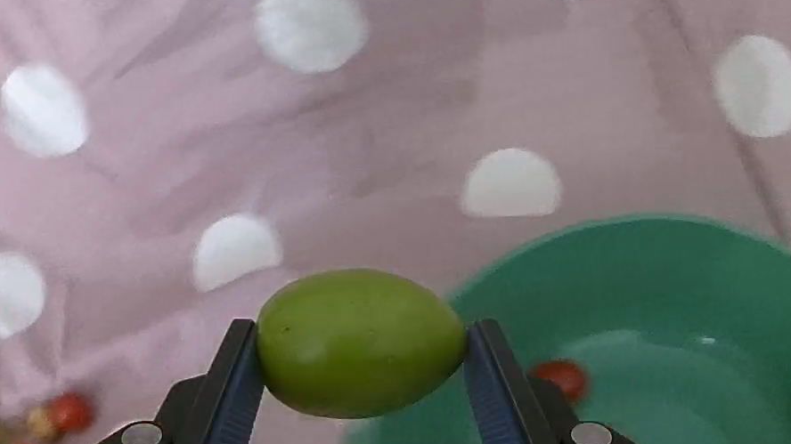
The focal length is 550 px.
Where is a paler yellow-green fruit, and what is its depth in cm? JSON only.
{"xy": [362, 342], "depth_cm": 10.0}
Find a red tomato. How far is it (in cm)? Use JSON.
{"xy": [69, 414], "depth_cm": 31.4}
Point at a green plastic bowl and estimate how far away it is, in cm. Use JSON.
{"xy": [713, 345], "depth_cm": 22.0}
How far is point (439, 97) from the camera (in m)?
0.376
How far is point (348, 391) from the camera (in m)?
0.100
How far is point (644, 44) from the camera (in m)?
0.342
